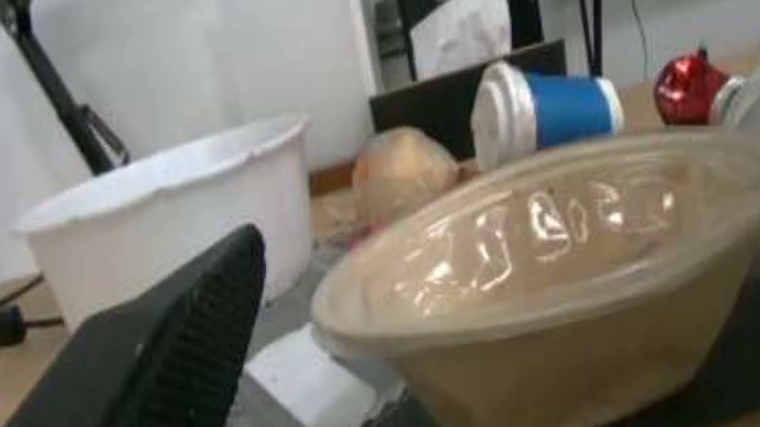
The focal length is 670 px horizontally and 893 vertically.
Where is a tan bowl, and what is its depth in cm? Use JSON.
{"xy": [549, 299], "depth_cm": 21.5}
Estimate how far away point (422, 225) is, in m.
0.322
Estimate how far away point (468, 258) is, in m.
0.321
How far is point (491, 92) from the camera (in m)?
0.552
